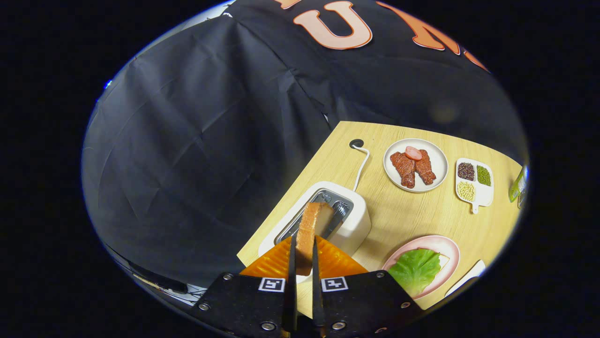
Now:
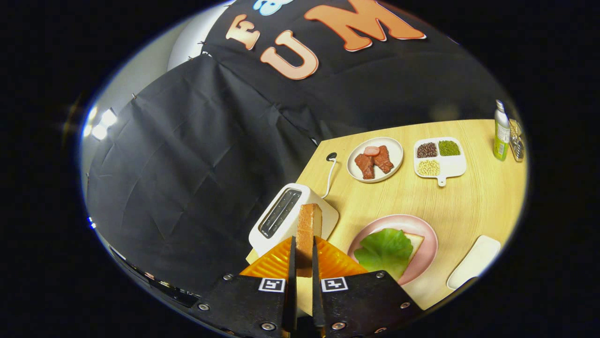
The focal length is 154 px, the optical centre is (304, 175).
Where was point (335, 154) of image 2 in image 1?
[361, 142]
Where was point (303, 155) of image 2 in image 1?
[309, 130]
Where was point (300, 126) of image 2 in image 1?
[315, 98]
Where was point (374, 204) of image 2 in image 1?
[411, 218]
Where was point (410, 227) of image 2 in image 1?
[442, 249]
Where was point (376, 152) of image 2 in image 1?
[419, 156]
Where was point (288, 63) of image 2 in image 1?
[330, 30]
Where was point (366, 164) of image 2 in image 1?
[408, 168]
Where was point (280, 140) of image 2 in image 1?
[287, 110]
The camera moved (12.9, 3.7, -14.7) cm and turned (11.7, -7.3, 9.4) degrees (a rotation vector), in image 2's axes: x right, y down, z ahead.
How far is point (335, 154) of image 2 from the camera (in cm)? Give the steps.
In image 1: (361, 142)
Lens distortion: too large to triangulate
Depth ≈ 68.4 cm
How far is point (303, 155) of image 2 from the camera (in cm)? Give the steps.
In image 1: (309, 130)
Lens distortion: too large to triangulate
Depth ≈ 117.0 cm
